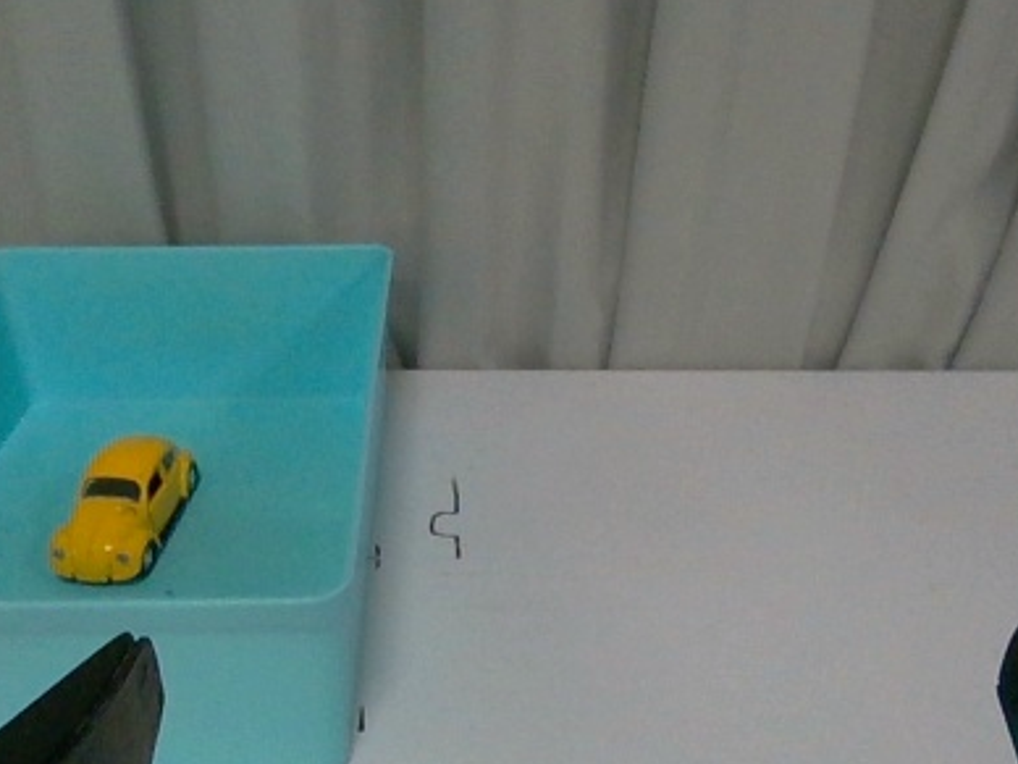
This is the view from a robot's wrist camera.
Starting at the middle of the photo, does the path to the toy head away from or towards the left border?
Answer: Towards.
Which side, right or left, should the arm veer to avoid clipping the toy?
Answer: Right.
